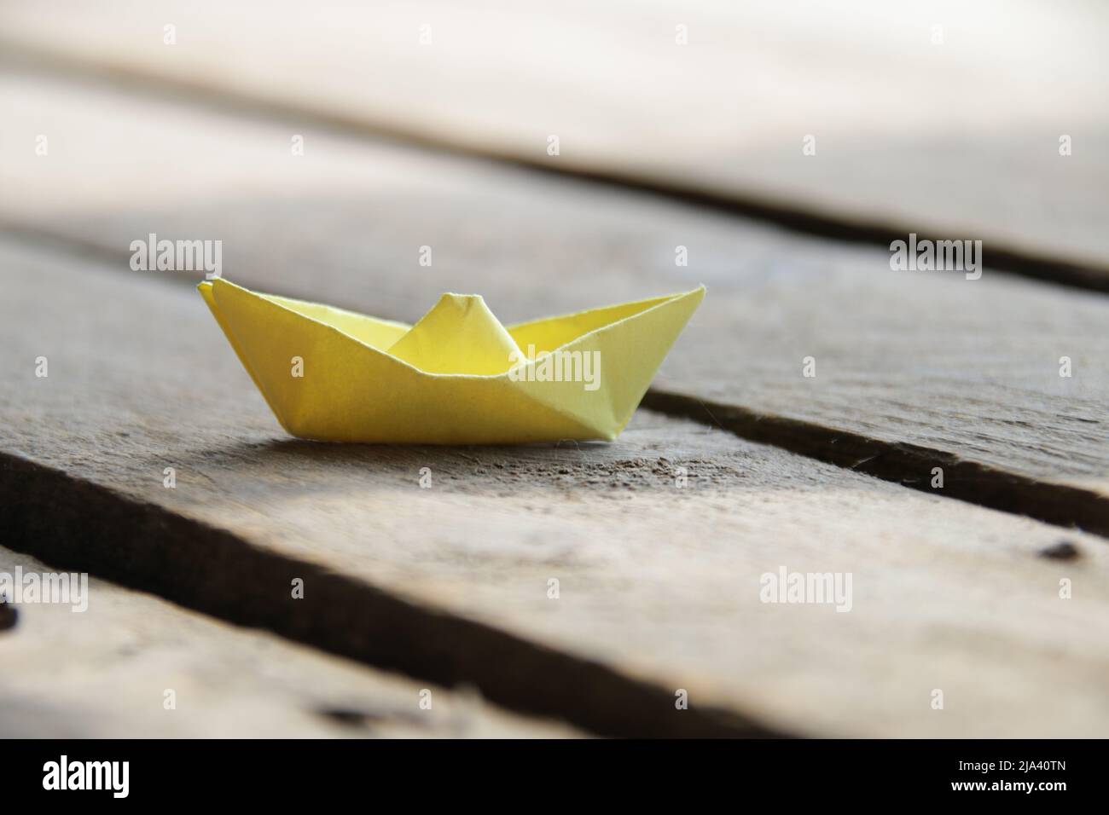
What's the distance from my viewpoint to the origami paper boat at column 448, row 367, in centimetres? -> 33.6
